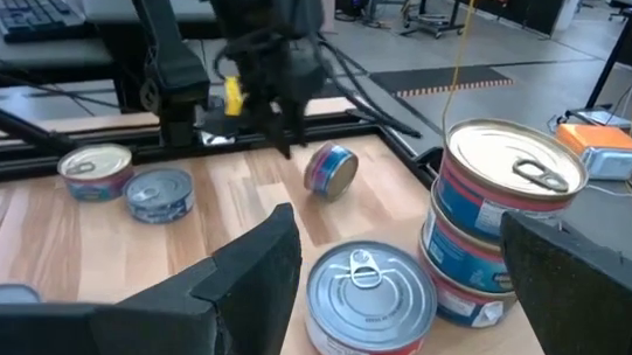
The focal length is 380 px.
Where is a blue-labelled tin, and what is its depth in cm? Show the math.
Location: (466, 257)
Edges: (426, 217), (504, 292)
Span in pixels = √((504 - 426)² + (292 - 217)²) = 108 px
Real span ≈ 6.7 cm
Distance = focal length × real span / span in pixels = 380 × 6.7 / 108 = 23.6 cm
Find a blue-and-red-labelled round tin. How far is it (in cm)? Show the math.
Location: (511, 171)
Edges: (441, 164), (570, 202)
Span in pixels = √((570 - 441)² + (202 - 164)²) = 134 px
Real span ≈ 7.3 cm
Distance = focal length × real span / span in pixels = 380 × 7.3 / 134 = 20.7 cm
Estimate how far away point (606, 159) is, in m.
2.286
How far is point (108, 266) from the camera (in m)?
0.436
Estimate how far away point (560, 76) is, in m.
4.093
